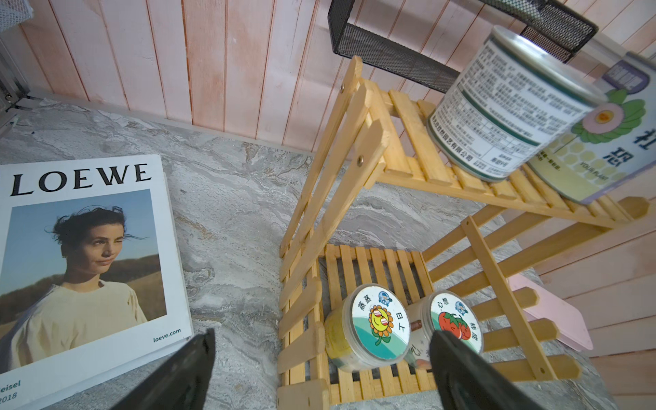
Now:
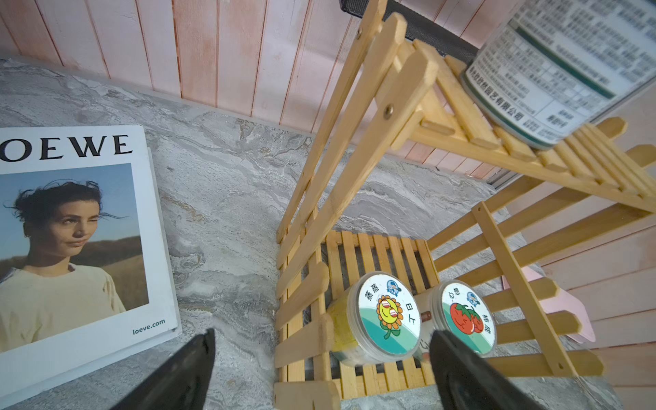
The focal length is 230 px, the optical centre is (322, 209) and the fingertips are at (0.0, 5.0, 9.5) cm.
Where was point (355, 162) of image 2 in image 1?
[339, 195]
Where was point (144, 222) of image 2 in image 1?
[161, 242]
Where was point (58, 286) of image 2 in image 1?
[90, 300]
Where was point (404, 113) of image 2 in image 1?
[370, 164]
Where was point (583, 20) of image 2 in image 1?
[505, 92]
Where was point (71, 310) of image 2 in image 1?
[101, 320]
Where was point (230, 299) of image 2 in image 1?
[237, 310]
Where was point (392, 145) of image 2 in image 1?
[364, 185]
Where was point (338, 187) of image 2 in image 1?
[327, 214]
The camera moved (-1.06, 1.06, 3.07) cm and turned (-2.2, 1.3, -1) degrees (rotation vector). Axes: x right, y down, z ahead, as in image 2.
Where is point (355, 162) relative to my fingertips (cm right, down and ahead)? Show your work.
Match in image 1: (339, 195)
Lens distortion: small
With the camera's turn undone = (339, 195) rotated by (2.2, -1.3, 1) degrees = (334, 186)
Parallax in y = 186 - 162 = 24 px
Pixels from centre = 186 - 209 = -23 px
Depth = (focal length * move down - pixels from centre * move ahead) / parallax = (230 * 1.06 - (-23) * 3.07) / 24 = (243.8 - (-70.61)) / 24 = 314.41 / 24 = 13.1 cm
Right of the camera ≈ 1.9 cm
Down from the camera ≈ -2.5 cm
From the fingertips = (right, down, depth) - fingertips = (1.9, -2.5, 13.1) - (0.0, 5.0, 9.5) = (1.9, -7.5, 3.6) cm
Between the fingers? no
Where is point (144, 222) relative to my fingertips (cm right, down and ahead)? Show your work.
Match in image 1: (161, 242)
Lens distortion: small
With the camera's turn undone = (161, 242) rotated by (2.2, -1.3, 1) degrees = (153, 231)
Parallax in x = 153 - 144 = 9 px, too small to triangulate
Depth ≈ 26.1 cm
Right of the camera = (x - centre x) * depth / focal length = (144 - 322) * 26.1 / 230 = -20.2 cm
Down from the camera = (y - centre y) * depth / focal length = (222 - 209) * 26.1 / 230 = 1.5 cm
From the fingertips = (right, down, depth) - fingertips = (-20.2, 1.5, 26.1) - (0.0, 5.0, 9.5) = (-20.2, -3.5, 16.6) cm
Between the fingers? no
